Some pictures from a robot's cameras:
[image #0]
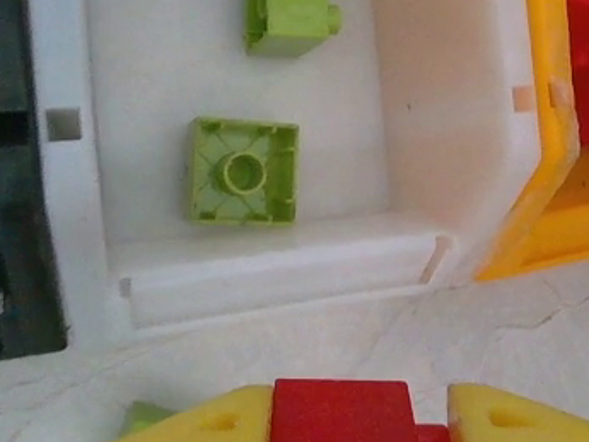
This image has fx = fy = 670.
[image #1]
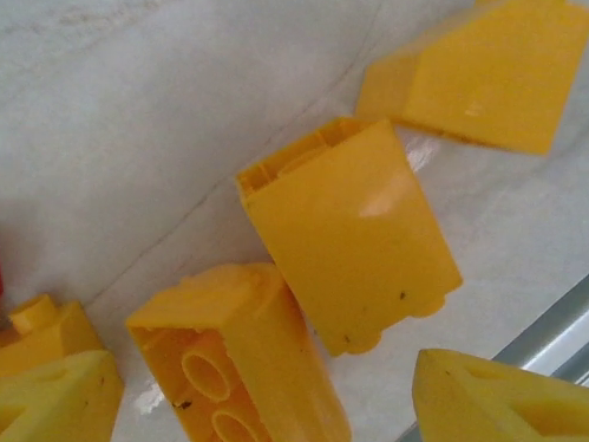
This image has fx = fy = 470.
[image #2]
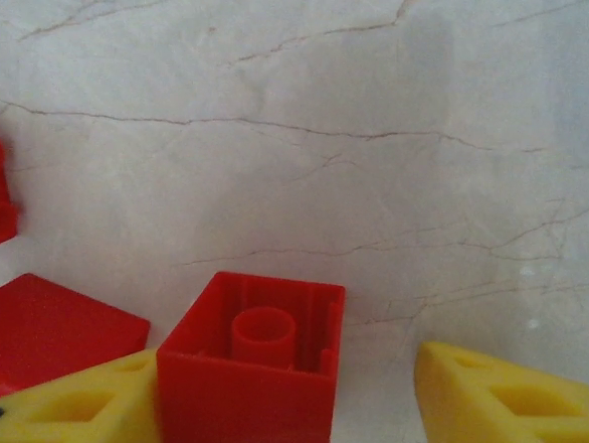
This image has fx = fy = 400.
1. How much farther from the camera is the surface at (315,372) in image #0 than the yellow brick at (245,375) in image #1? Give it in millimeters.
152 mm
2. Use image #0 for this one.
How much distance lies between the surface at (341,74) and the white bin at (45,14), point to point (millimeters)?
~119 mm
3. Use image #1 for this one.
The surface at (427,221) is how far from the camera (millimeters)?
~92 mm
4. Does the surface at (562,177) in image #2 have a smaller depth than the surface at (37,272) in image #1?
yes
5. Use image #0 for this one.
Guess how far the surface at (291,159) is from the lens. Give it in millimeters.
~209 mm
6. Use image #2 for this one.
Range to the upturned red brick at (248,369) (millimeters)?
~68 mm
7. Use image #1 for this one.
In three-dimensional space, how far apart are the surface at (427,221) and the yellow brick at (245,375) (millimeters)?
~46 mm
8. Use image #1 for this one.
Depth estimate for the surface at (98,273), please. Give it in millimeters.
~114 mm
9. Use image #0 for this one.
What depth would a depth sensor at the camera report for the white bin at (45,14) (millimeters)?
~138 mm
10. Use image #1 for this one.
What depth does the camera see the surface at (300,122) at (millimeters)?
~114 mm
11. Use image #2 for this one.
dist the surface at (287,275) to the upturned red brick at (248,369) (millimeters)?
~29 mm
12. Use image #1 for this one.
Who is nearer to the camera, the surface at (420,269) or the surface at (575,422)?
the surface at (575,422)
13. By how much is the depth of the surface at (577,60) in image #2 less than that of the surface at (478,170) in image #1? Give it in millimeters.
57 mm
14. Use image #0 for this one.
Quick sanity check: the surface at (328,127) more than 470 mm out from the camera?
no
